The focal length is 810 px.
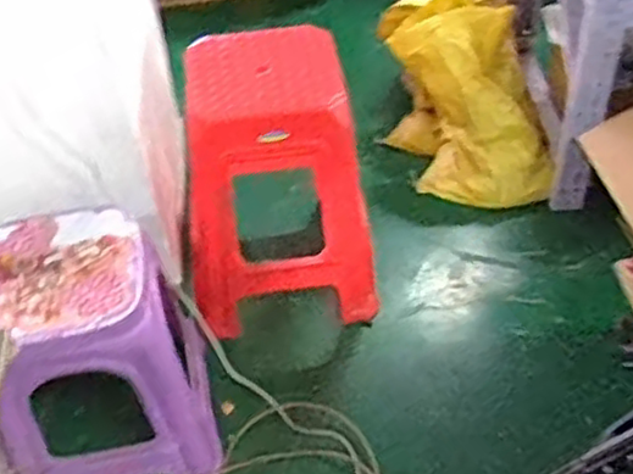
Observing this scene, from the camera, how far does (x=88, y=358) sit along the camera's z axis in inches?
51.82

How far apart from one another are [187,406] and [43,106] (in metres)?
0.591

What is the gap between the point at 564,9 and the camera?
6.198 feet

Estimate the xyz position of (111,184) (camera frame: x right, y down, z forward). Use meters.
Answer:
(-0.372, -0.095, 1.466)

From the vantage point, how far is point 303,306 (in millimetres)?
1807

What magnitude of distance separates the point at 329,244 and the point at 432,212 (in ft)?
1.281

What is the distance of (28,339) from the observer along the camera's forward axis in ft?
4.195

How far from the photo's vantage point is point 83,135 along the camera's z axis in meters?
1.430

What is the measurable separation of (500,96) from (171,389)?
1.152m

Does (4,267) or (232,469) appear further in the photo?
(232,469)

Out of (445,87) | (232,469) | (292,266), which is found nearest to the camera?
(232,469)

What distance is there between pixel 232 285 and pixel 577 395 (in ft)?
2.733

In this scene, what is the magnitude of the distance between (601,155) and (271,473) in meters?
0.986

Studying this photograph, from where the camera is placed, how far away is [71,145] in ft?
4.647

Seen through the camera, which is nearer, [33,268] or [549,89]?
[33,268]

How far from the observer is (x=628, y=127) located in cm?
177.6

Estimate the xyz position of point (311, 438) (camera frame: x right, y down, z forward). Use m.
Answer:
(-0.010, 0.399, 1.605)

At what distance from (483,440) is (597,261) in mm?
557

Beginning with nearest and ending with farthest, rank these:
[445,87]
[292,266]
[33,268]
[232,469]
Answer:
[33,268], [232,469], [292,266], [445,87]

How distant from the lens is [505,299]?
195.6cm

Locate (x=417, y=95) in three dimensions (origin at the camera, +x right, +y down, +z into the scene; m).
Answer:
(0.287, -0.402, 2.341)

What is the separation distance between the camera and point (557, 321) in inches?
76.93

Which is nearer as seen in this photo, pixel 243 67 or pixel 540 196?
pixel 243 67
